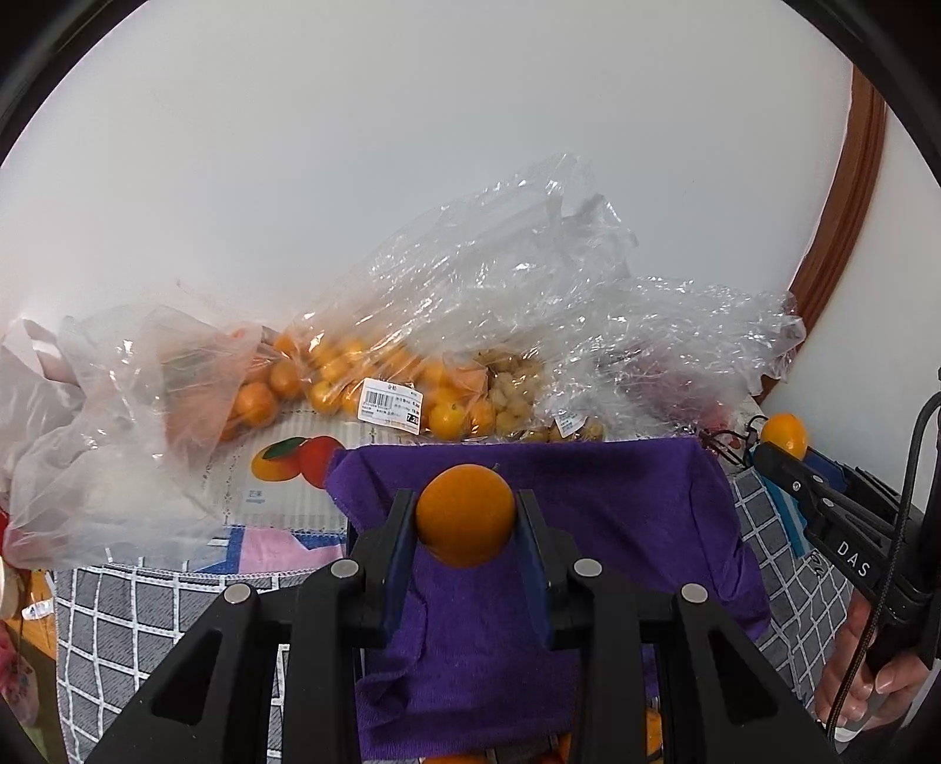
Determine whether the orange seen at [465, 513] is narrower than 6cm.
yes

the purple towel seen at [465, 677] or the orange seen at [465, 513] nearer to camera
The orange is in front.

